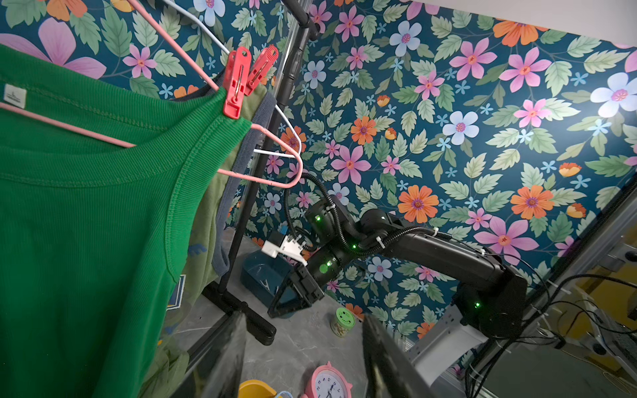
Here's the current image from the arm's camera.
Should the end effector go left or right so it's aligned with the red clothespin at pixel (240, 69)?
The red clothespin at pixel (240, 69)? left.

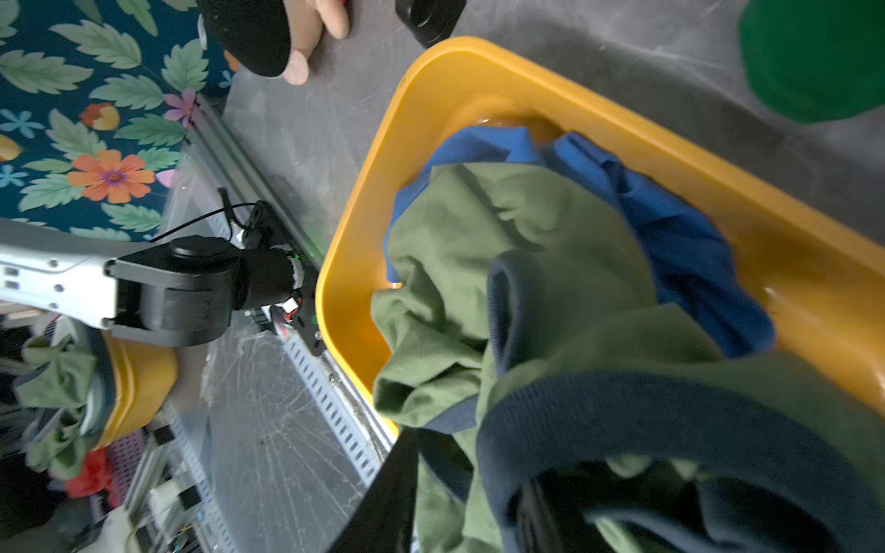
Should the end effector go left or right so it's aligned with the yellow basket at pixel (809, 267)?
The yellow basket at pixel (809, 267)? right.

